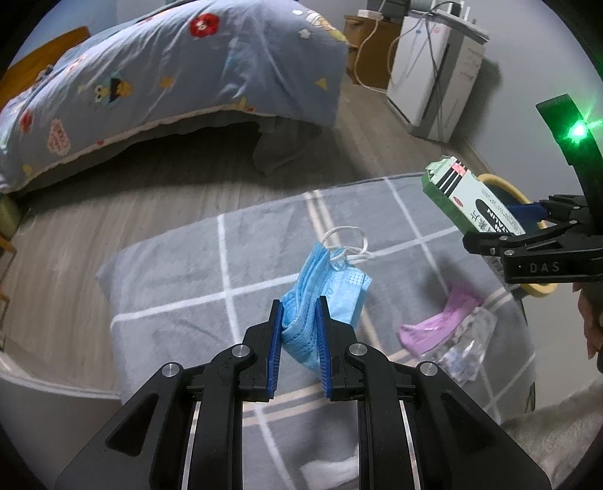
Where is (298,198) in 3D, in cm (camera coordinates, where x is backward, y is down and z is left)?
(-30.1, -6.6, 0.4)

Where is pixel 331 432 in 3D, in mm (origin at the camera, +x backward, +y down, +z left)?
(-165, 171, -28)

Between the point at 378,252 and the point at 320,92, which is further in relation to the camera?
the point at 320,92

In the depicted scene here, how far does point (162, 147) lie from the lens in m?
0.733

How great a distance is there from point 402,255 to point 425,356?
0.412 ft

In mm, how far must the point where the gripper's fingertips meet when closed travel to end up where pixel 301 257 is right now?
133

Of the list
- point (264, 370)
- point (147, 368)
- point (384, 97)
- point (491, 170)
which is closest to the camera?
point (264, 370)

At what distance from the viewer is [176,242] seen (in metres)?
0.257

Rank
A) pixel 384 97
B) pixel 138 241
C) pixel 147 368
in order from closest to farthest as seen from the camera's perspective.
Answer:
pixel 147 368 < pixel 138 241 < pixel 384 97

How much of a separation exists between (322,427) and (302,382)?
0.166ft

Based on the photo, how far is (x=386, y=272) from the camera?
0.256 metres

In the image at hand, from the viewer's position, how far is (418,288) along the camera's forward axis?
0.247 meters

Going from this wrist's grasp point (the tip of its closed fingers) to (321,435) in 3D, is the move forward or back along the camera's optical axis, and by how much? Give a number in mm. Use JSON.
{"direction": "forward", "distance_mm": 33}

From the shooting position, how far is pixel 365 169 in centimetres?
70.5

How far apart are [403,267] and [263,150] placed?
545 mm

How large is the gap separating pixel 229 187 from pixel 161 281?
1.483ft

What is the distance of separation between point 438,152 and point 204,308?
104.9 centimetres

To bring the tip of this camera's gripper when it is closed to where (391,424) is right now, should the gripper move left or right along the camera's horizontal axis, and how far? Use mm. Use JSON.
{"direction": "right", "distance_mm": 22}

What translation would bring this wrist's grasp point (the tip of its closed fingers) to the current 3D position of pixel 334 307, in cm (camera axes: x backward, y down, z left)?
(-0.3, 0.0, -2.0)

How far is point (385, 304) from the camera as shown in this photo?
237mm

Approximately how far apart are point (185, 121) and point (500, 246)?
2.349 feet

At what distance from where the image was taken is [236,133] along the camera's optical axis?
30.80 inches

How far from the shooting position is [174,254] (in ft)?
0.818

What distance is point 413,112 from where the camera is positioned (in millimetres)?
821

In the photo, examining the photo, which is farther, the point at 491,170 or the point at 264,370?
the point at 491,170

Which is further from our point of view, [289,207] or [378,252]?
[289,207]

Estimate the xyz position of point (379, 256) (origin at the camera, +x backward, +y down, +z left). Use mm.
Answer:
(-266, 9, -92)
